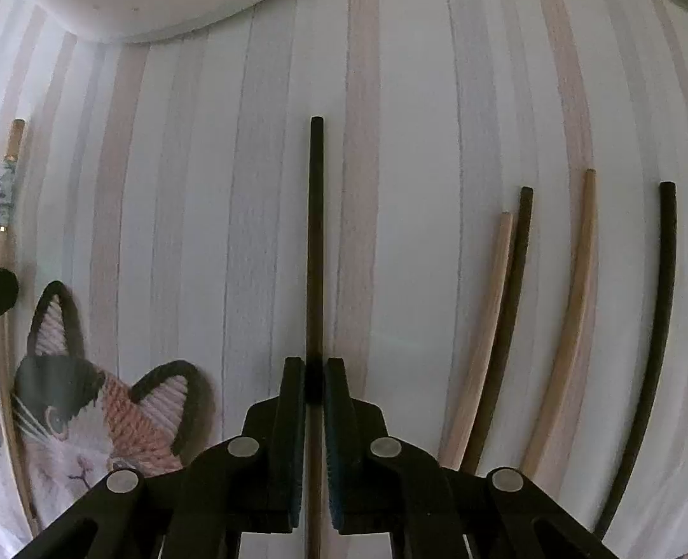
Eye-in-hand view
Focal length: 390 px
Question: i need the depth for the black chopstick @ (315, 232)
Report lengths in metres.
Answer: 0.125 metres

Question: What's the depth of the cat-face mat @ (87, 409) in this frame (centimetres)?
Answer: 12.1 centimetres

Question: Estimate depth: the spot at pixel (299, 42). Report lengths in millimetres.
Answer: 124 millimetres

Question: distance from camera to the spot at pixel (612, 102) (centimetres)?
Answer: 12.5 centimetres

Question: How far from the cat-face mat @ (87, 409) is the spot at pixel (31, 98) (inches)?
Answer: 5.4 inches

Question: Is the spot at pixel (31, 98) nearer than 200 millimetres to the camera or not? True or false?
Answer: true

